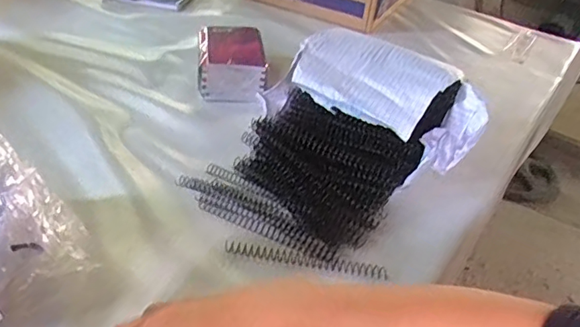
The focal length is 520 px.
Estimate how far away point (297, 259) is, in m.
0.51
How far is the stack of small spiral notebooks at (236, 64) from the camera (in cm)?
77.3
